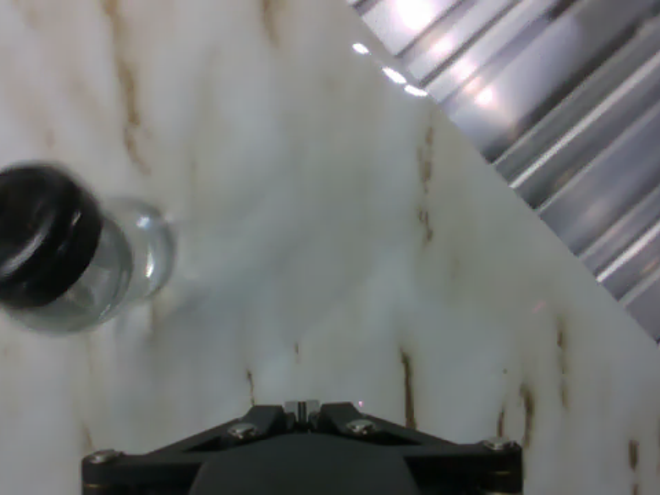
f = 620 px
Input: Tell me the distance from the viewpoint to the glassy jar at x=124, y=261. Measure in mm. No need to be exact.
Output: 291
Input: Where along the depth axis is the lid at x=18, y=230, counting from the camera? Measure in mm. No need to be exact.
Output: 253
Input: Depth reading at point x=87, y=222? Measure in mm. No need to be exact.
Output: 265
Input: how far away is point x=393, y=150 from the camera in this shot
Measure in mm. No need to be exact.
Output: 374
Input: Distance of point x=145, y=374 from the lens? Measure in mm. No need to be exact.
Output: 378
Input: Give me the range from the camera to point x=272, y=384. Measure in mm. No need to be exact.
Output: 382
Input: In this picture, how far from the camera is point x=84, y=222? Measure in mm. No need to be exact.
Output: 264
